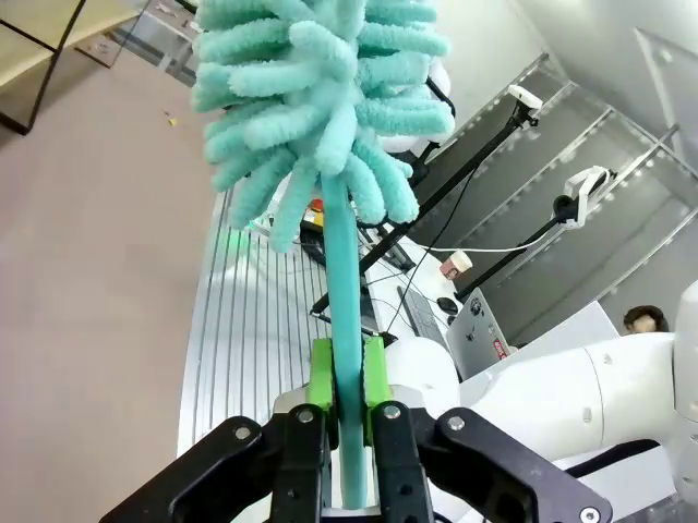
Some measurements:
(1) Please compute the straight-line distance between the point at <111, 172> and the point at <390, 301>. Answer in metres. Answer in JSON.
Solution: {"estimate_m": 0.805}
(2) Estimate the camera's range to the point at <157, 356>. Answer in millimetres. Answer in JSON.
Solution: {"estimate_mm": 465}
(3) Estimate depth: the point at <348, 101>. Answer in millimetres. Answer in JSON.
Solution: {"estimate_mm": 104}
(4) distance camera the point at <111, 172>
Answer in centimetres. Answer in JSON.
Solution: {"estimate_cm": 59.8}
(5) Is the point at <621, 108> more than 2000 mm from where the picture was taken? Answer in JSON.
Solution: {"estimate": true}
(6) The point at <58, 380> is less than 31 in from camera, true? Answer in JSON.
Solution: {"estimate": true}
